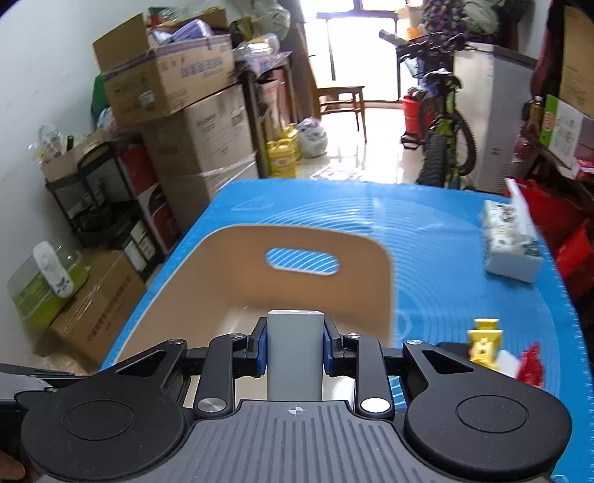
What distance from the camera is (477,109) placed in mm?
1096

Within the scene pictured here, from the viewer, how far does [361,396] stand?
62 millimetres

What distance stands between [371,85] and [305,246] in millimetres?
3078

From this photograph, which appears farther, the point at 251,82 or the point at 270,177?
the point at 270,177

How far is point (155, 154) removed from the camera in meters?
0.912

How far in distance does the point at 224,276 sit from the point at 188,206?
85.1 centimetres

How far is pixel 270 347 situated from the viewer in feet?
0.376

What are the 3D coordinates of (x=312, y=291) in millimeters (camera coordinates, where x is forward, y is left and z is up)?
(324, -20, -36)

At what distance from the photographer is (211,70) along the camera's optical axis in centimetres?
80.7

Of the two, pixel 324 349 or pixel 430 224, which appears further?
pixel 430 224

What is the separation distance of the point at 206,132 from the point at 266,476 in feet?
3.371

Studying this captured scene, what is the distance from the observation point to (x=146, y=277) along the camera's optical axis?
1.088m

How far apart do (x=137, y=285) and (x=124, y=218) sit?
0.267 m

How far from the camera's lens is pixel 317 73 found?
97.84 inches

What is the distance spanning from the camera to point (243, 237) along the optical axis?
304mm

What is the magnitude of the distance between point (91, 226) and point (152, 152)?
1.319 ft

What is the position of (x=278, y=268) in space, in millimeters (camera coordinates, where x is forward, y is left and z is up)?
(321, 20, -9)

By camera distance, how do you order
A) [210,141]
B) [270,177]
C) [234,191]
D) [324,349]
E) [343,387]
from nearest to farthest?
1. [324,349]
2. [343,387]
3. [234,191]
4. [210,141]
5. [270,177]

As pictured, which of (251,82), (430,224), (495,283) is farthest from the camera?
(251,82)

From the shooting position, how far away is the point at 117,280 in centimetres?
85.3

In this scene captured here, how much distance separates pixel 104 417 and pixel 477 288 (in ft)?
1.353

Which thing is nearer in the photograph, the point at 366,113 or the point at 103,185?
the point at 103,185

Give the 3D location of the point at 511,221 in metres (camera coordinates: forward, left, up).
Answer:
(0.332, -0.333, 0.062)
